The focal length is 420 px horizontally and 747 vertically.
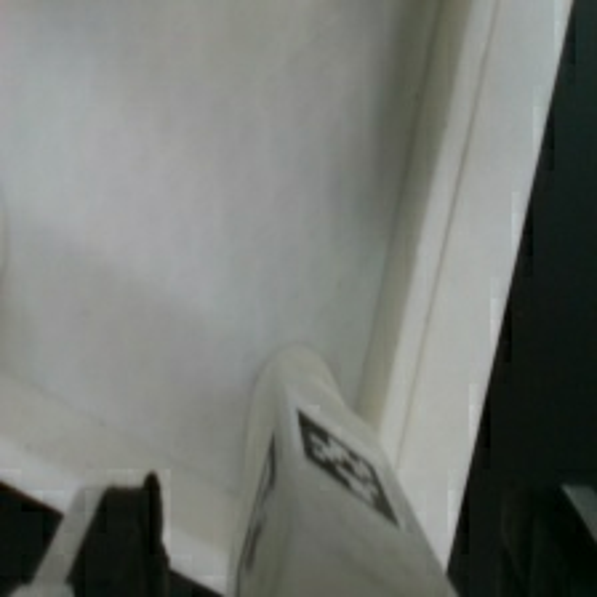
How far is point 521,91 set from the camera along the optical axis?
119mm

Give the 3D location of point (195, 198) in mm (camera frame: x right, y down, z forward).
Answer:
(-35, -18, 138)

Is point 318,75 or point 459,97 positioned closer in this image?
point 459,97

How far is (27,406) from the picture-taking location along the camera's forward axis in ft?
0.420

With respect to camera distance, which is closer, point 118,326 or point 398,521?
point 398,521

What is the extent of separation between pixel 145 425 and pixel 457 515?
10.0 cm

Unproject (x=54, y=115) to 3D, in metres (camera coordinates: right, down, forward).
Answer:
(-0.078, -0.031, 0.132)

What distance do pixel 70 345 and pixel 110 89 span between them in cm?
4.8

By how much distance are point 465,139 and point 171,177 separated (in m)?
0.090

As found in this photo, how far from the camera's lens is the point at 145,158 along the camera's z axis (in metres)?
0.136

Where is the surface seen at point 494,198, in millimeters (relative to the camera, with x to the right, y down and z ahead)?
(55, -15, 120)

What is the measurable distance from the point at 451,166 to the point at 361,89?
36 millimetres

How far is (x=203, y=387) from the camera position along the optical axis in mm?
142

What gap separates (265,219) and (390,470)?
63 mm

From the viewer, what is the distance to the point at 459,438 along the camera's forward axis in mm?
124

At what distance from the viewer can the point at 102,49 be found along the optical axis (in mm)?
133

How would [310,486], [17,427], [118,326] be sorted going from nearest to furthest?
[310,486] < [17,427] < [118,326]

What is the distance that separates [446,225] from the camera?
0.120 metres

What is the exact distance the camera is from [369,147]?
0.466ft

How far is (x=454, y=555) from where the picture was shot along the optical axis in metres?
0.155

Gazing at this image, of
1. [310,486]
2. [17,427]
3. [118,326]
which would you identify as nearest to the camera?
[310,486]

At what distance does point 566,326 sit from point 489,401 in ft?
0.106

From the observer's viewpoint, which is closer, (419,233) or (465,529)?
(419,233)
